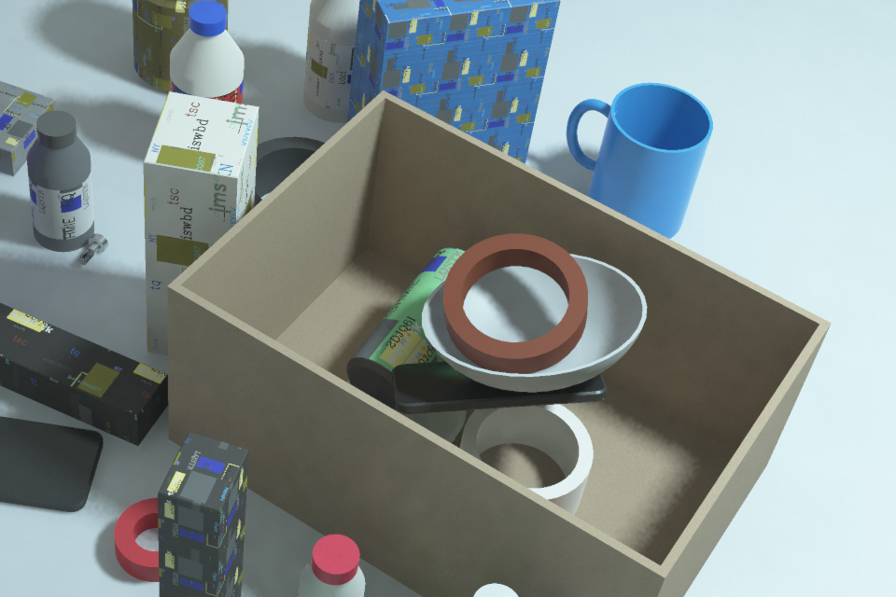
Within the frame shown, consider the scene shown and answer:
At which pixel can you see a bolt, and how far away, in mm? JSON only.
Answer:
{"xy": [93, 247], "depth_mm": 1317}

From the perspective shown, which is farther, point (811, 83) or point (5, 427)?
point (811, 83)

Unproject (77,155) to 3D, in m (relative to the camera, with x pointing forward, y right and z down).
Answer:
(1.267, -0.288, -0.112)

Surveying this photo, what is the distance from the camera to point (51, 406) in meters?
1.216

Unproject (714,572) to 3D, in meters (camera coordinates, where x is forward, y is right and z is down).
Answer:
(1.193, 0.196, 0.201)

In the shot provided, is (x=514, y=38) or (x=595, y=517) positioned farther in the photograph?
(x=514, y=38)

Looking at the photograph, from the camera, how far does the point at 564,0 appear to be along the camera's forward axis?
163.2cm

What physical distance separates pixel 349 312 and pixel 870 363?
0.434 metres

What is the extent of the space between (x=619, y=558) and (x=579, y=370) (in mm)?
140

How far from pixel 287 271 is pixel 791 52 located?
642mm

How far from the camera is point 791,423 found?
1298mm

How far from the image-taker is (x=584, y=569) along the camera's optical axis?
3.350ft

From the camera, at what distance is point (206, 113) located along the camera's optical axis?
3.790 ft

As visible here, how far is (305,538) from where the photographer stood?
1169 millimetres

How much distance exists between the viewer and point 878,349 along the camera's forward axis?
136.4 centimetres

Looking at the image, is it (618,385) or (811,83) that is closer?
(618,385)

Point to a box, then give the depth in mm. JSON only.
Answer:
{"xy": [192, 191], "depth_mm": 1131}

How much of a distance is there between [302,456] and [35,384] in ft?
0.741

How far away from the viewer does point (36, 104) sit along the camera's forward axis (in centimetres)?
139.5
